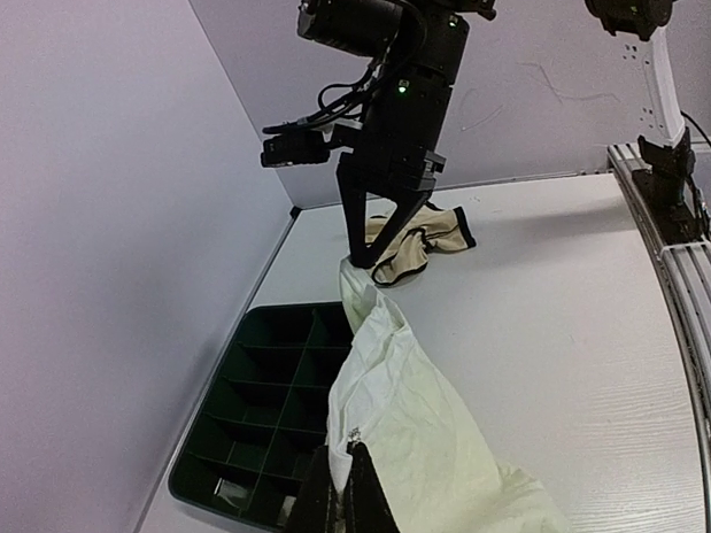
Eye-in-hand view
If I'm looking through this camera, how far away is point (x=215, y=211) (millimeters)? 708
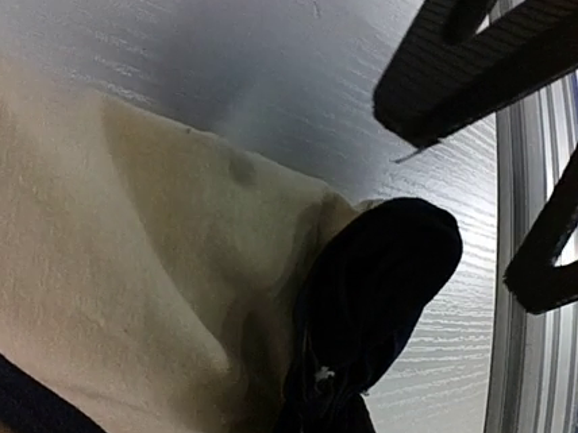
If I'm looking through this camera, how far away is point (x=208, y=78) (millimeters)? 107
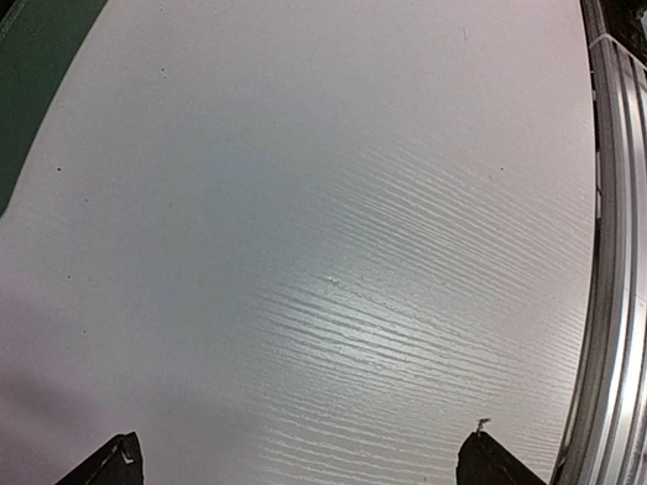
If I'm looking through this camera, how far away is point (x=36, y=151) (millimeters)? 187
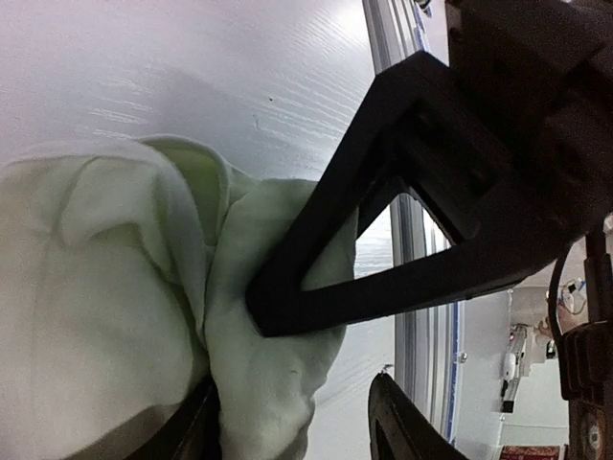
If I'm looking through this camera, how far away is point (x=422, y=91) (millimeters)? 74
